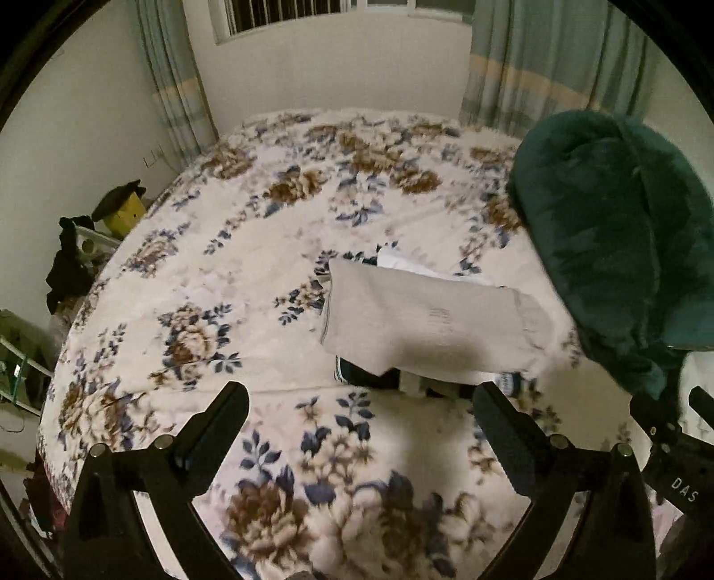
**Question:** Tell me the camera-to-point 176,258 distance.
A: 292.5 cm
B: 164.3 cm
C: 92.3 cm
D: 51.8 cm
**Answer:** D

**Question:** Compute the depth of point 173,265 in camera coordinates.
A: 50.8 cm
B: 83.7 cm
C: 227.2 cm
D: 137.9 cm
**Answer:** A

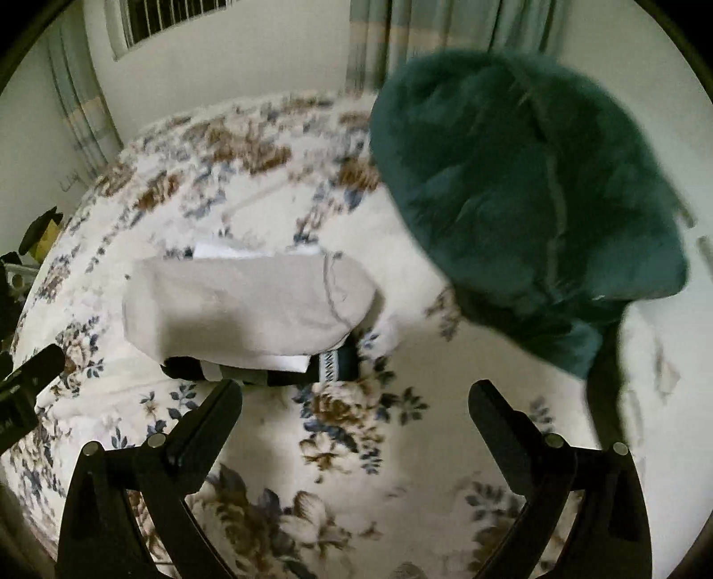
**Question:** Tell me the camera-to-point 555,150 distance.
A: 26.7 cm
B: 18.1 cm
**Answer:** A

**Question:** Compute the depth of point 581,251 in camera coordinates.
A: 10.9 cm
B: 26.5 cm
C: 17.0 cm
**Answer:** B

